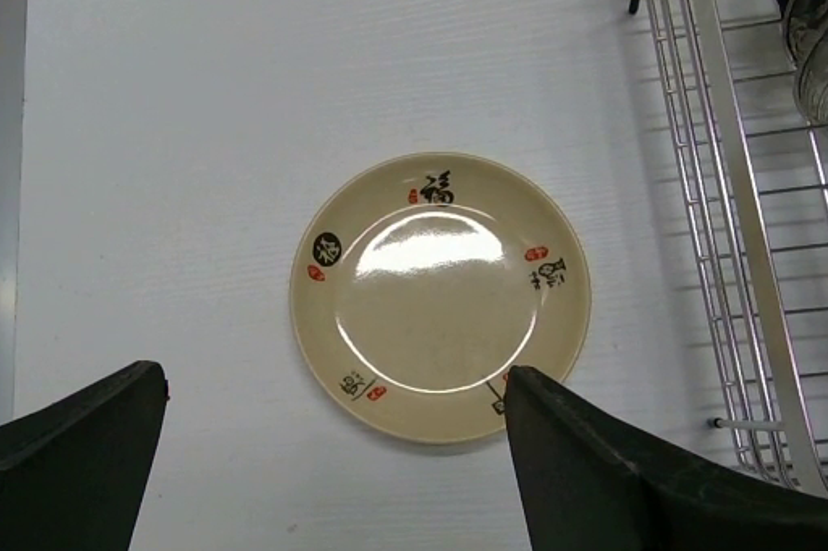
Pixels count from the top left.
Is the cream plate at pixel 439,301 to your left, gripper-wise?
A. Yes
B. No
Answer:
B.
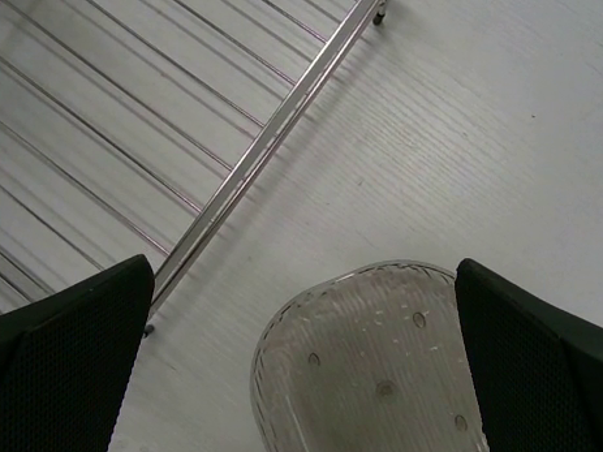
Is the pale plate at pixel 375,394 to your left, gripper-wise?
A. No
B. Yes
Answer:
A.
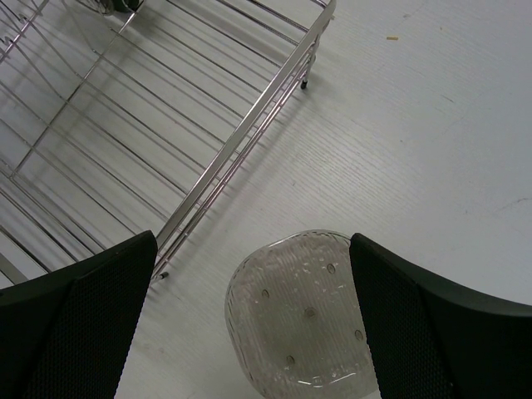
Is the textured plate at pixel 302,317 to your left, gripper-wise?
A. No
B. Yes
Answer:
A.
